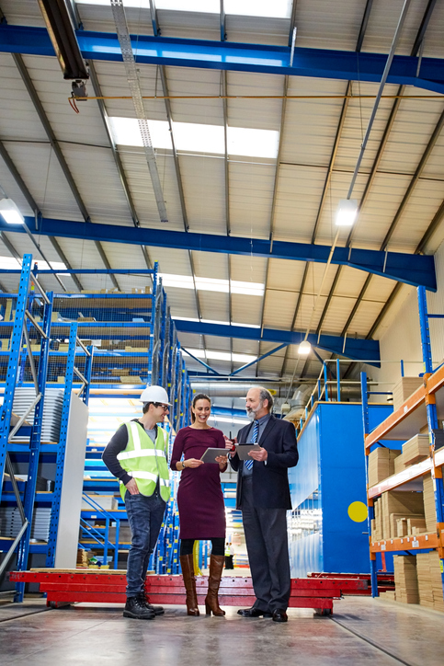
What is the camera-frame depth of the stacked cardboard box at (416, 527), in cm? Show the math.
Edges: (407, 526), (426, 526)
True size across the line of sight ≈ 22.2 cm
Size in the image = 426 − 407 = 19 px
Focal length ≈ 600 px
Depth = focal length × true size / size in the image = 600 × 22.2 / 19 = 701.1 cm
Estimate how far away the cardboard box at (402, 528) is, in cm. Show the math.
Edges: (401, 517), (402, 536)
True size across the line of sight ≈ 23.4 cm
Size in the image = √((402 − 401)² + (536 − 517)²) = 19 px
Depth = focal length × true size / size in the image = 600 × 23.4 / 19 = 738.9 cm
